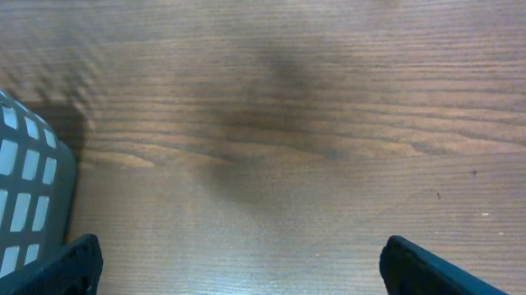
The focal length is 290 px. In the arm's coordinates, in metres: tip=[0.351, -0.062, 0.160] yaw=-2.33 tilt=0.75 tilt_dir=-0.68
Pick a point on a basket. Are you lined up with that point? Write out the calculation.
Basket: at (11, 161)
Where the gripper would land if it went straight down: (251, 242)
Gap right in the picture ≈ -0.155 m
Gap up in the picture ≈ 0.051 m
Picture right, in the arm's axes = (cos(yaw), sin(yaw)) = (cos(-2.33), sin(-2.33)) = (-0.688, -0.725)
Picture up, in the arm's axes = (-sin(yaw), cos(yaw)) = (0.725, -0.688)
Move = gap right × picture right + gap up × picture up = -0.155 × (-0.688, -0.725) + 0.051 × (0.725, -0.688) = (0.144, 0.077) m
New position = tip + move = (0.351, -0.062) + (0.144, 0.077) = (0.495, 0.015) m
Distance to move = √(0.144² + 0.077²) = 0.163 m
Lined up (within 0.02 m)? 0.163 ≥ 0.02, so no
